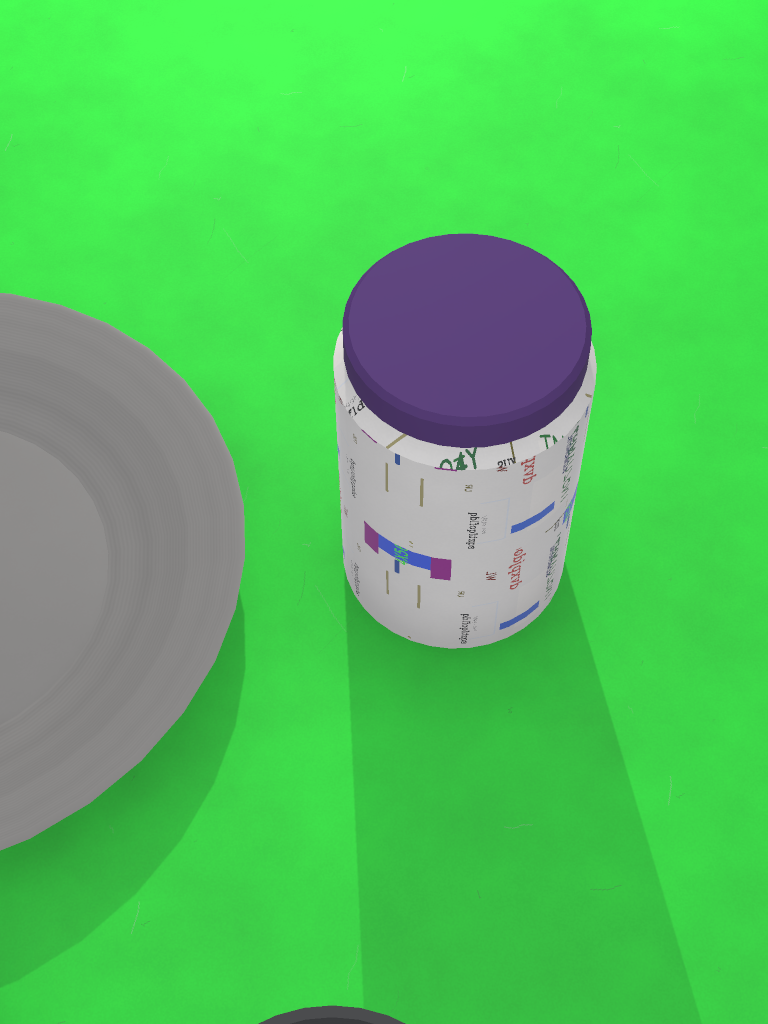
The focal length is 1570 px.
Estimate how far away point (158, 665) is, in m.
0.56
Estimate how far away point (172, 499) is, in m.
0.60
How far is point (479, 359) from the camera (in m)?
0.48
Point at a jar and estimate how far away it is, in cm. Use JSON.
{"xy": [460, 435], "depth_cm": 47.1}
